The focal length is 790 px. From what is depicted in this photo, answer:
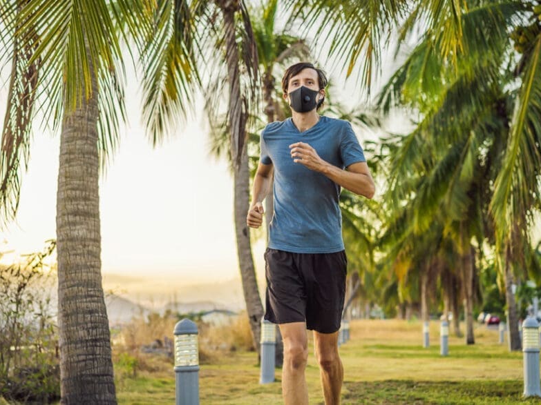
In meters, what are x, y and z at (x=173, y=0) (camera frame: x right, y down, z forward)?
(-0.94, -1.97, 7.70)

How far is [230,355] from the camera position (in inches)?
763

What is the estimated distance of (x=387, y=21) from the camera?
670 cm

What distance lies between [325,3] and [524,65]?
8.03 meters

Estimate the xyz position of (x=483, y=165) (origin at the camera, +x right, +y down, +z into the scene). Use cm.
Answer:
(572, -98, 2124)

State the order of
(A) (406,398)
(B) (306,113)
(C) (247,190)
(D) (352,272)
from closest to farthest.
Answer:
(B) (306,113) → (A) (406,398) → (C) (247,190) → (D) (352,272)

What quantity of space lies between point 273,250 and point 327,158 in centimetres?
61

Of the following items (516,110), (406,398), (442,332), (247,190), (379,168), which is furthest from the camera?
(379,168)

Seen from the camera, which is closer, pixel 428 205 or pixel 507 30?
pixel 507 30

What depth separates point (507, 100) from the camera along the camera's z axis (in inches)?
747

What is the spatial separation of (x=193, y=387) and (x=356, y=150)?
6.64ft

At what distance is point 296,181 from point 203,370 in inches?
426

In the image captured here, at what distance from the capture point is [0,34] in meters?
4.98

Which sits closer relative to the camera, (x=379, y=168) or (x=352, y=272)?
(x=379, y=168)

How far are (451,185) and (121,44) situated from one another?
519 inches

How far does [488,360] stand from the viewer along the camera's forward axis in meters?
17.1

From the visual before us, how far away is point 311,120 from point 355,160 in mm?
401

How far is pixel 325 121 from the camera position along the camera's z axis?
455 cm

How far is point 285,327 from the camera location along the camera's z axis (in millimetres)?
4410

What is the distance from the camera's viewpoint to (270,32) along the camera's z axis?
15758mm

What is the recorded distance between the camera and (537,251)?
97.6 ft

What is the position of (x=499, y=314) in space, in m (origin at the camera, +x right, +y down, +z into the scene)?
(20.93, 10.21, 72.09)

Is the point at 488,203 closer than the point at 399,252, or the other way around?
the point at 488,203
